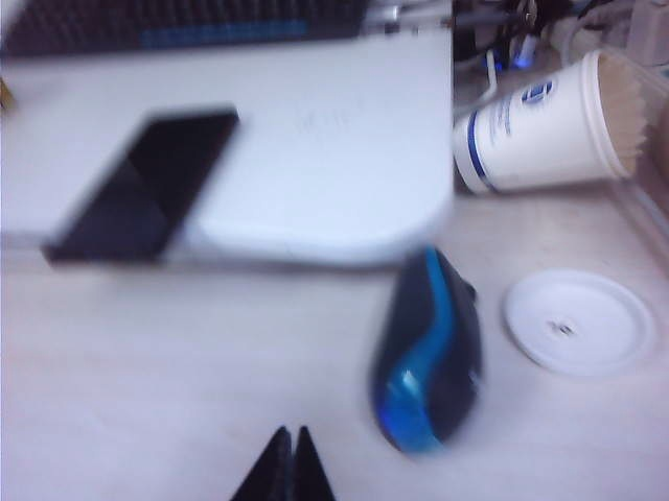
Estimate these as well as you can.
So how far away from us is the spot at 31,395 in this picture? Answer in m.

0.281 meters

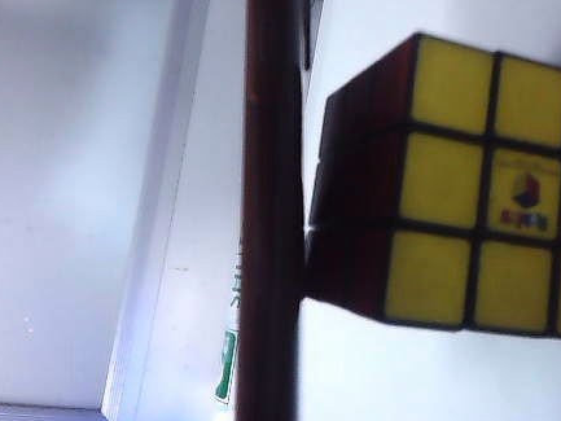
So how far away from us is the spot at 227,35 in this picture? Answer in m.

0.633 meters

